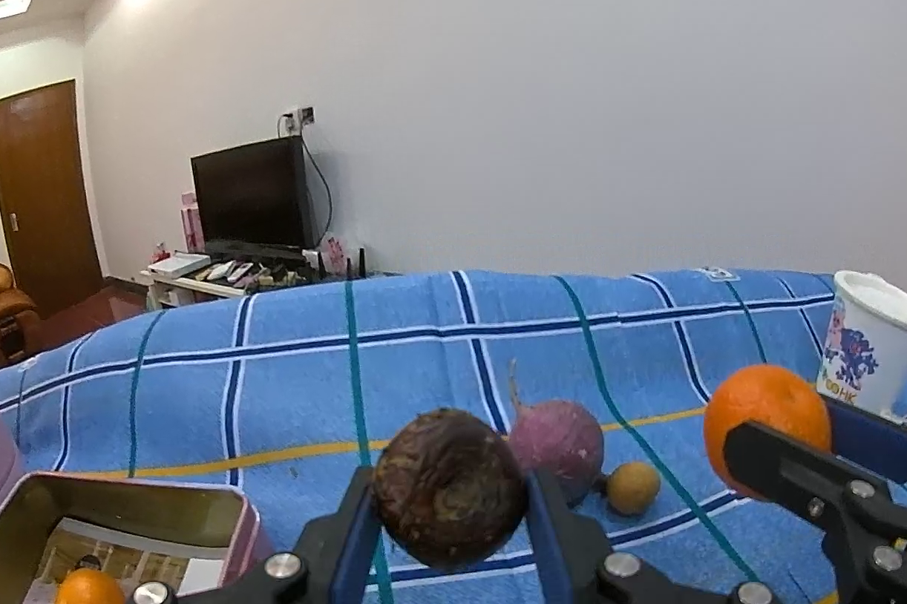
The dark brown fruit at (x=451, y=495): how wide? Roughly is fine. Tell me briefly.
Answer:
I'd say 0.04m.
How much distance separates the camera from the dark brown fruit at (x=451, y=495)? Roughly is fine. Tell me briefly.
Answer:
I'd say 0.10m.
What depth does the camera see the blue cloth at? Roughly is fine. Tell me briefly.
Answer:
The depth is 0.26m.
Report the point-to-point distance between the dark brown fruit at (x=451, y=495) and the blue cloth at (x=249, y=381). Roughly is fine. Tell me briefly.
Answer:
~0.20m
